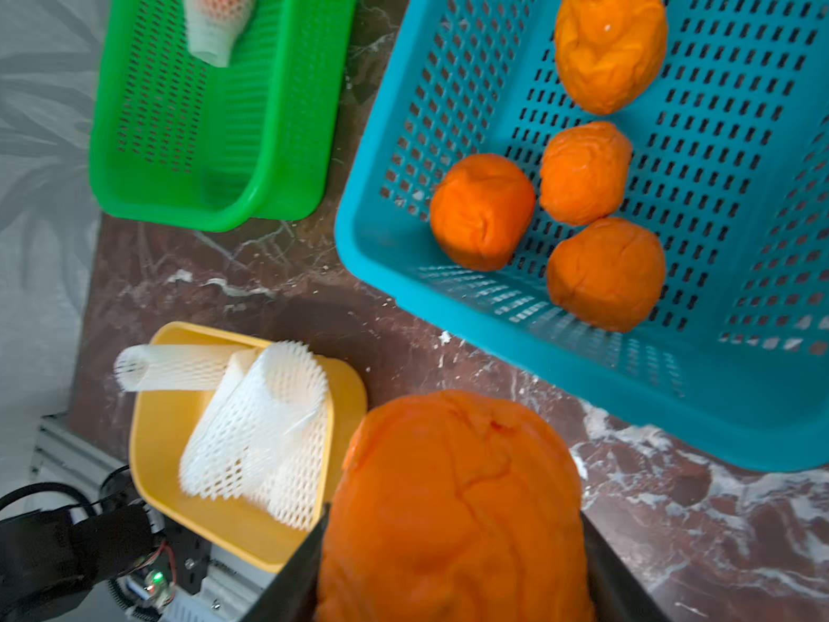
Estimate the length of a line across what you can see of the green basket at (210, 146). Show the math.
Real size ≈ 24.8 cm
Edges: (98, 91), (334, 122)
Apparent size = √((334 - 98)² + (122 - 91)²) = 238 px
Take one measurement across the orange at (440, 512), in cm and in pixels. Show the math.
Real size ≈ 5.2 cm
Edges: (331, 512), (579, 512)
Apparent size = 579 - 331 = 248 px
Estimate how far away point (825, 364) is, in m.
0.142
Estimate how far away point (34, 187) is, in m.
0.512
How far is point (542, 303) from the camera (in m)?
0.251
